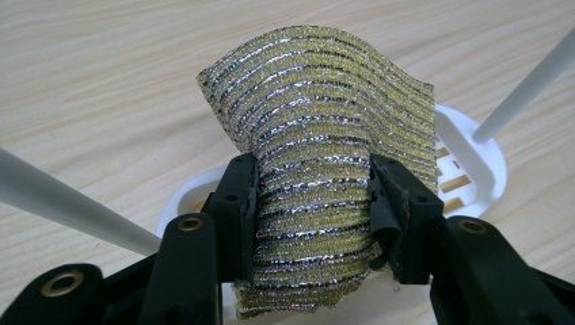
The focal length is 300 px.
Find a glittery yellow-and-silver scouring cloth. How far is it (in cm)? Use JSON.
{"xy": [316, 104], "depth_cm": 9.1}
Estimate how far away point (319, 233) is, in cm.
8.2
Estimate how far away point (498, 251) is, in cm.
6.1
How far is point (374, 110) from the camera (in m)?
0.102
